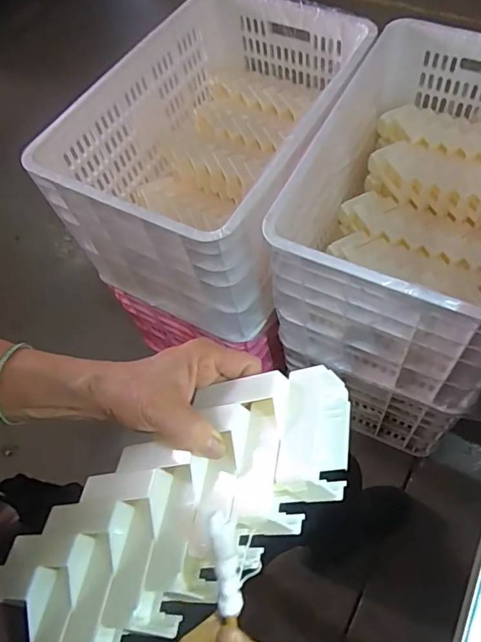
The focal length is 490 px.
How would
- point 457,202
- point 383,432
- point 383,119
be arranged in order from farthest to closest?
point 383,432, point 383,119, point 457,202

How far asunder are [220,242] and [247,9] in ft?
1.831

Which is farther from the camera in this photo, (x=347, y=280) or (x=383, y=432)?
(x=383, y=432)

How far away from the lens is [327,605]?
90.4cm

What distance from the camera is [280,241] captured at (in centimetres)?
62.3

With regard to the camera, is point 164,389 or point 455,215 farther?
point 455,215

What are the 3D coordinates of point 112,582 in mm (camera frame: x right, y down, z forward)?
(-79, 165, 328)

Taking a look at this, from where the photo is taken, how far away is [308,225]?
74.6cm

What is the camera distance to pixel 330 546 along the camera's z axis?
95.2cm

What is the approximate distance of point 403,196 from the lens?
86.8 centimetres

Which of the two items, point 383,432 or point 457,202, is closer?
point 457,202

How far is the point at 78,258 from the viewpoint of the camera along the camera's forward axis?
1.694 m

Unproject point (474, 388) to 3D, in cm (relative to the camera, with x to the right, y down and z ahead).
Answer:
(34.9, 9.9, 69.8)

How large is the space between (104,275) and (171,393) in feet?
2.227

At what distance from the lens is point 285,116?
92.6cm

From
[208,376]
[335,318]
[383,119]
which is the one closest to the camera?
[208,376]

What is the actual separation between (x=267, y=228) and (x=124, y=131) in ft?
1.387

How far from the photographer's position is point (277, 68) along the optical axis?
99.4 cm

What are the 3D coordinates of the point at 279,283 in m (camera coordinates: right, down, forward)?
(0.060, -0.056, 0.710)

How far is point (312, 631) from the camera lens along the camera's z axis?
2.920ft

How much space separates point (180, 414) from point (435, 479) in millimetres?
875

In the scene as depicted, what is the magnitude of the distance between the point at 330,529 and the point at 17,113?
1766mm

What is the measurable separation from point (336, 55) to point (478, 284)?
499 mm
